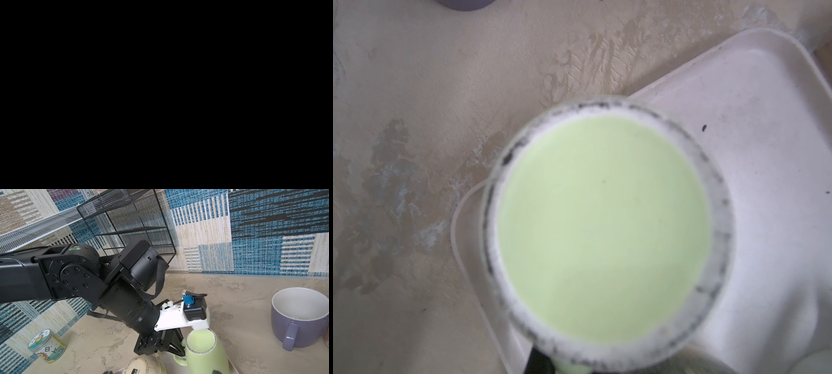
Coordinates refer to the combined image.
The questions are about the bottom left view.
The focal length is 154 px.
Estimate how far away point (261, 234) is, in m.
0.475
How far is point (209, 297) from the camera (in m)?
0.519
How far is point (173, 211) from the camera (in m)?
0.584
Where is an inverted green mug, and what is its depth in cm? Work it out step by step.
Pixel: (206, 362)
Edges: (190, 372), (222, 344)
Size in the image = sqrt((222 - 190)**2 + (372 - 344)**2) = 43 px
Physical size ~ 7.9 cm
Distance from the camera = focal length * physical size / size in the image = 154 * 7.9 / 43 = 28.3 cm
